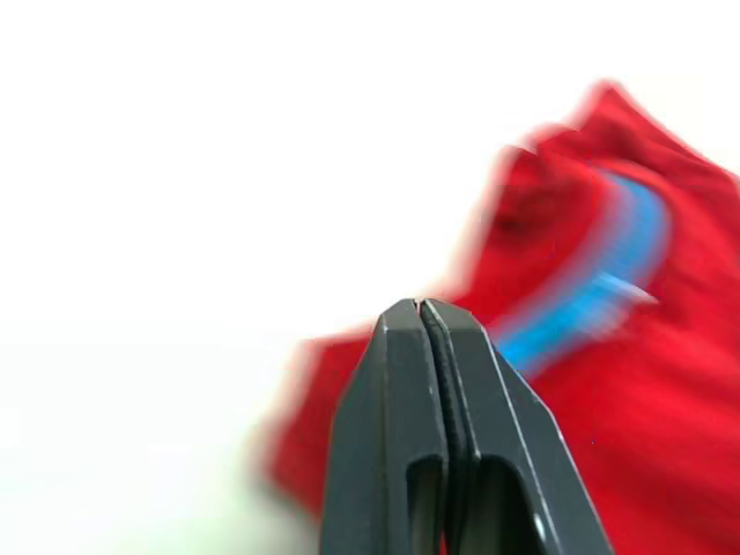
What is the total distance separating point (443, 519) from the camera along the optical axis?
0.199ft

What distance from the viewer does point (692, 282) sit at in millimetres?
151

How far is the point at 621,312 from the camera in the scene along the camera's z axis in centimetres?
13.8

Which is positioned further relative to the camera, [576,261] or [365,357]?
[576,261]

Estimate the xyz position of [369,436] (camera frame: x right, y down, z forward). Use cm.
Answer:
(0.0, 2.1, 6.0)

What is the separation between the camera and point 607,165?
176mm

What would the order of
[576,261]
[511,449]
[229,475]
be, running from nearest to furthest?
[511,449] → [229,475] → [576,261]

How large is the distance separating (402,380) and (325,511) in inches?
0.77

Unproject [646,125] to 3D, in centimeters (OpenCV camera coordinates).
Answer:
(12.4, -6.7, 20.1)

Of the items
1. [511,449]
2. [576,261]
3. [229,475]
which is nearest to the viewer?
[511,449]

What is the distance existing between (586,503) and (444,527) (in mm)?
19

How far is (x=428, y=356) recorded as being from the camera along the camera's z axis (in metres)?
0.069

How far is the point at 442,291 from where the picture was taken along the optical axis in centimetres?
13.9

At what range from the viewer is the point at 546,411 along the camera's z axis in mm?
65

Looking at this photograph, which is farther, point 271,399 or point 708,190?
point 708,190

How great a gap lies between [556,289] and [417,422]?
9.1 cm

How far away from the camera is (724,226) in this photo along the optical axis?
0.568 ft

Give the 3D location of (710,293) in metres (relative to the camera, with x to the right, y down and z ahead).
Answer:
(0.115, 0.006, 0.150)

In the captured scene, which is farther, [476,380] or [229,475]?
[229,475]

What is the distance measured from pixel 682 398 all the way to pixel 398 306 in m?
0.097

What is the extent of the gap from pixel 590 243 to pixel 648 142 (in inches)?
3.33

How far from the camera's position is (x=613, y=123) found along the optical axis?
19.4 cm
